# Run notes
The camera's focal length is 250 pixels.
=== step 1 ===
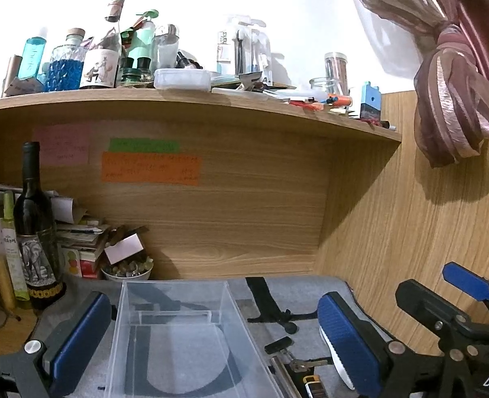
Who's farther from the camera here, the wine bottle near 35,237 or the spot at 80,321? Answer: The wine bottle near 35,237.
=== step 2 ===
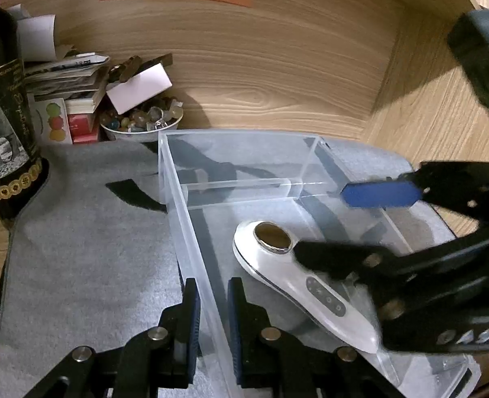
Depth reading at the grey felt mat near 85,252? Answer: About 6.8in.
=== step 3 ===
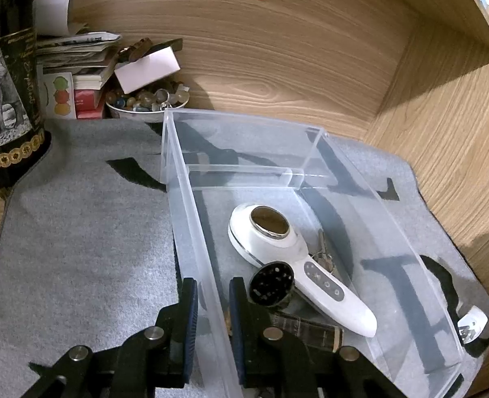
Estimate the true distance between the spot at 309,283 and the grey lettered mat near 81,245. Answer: About 6.9in.
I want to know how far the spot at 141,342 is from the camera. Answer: About 2.6in.
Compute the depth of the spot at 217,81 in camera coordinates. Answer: About 14.2in.
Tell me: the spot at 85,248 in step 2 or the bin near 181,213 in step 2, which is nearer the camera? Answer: The bin near 181,213 in step 2.
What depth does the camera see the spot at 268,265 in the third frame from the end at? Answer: About 23.8in.
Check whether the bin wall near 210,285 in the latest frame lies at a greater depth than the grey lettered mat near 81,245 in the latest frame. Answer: No.
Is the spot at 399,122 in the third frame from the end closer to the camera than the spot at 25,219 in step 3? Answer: No.
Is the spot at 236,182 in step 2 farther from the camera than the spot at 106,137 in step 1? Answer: No.
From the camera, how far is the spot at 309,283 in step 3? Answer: About 6.7in.
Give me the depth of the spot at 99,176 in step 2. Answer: About 9.2in.
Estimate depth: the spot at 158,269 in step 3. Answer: About 6.6in.
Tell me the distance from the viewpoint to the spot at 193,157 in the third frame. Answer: About 8.8in.
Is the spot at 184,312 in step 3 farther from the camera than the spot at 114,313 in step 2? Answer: No.
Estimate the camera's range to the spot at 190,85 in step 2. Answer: About 13.5in.
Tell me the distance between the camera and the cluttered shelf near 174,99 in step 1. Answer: About 10.7in.
